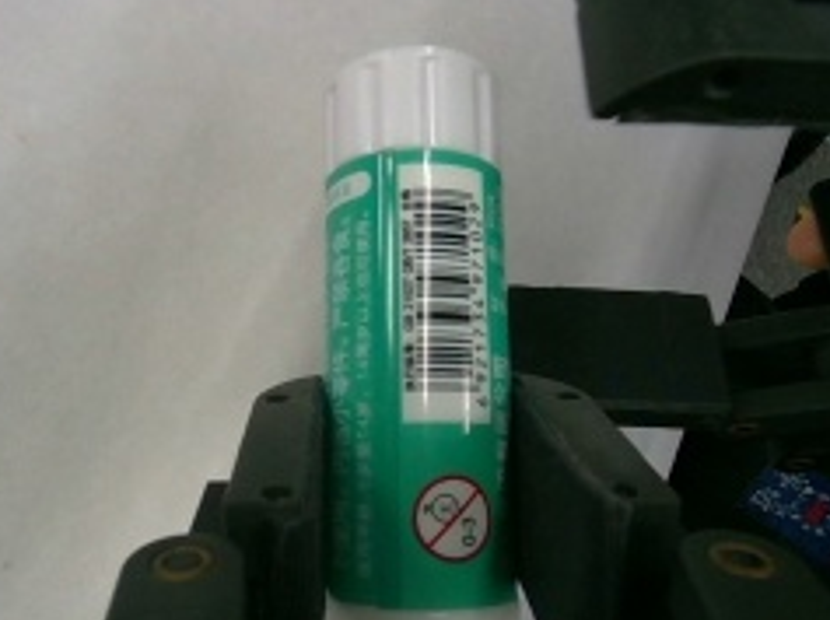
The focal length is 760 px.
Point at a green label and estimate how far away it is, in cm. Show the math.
Position in the image: (418, 292)
Edges: (414, 151), (422, 607)
Span in pixels = √((422 − 414)² + (607 − 151)²) = 456 px
Real span ≈ 5.0 cm
Distance = focal length × real span / span in pixels = 760 × 5.0 / 456 = 8.3 cm
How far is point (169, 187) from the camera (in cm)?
17.4
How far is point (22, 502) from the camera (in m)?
0.157
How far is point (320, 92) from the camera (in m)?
0.189
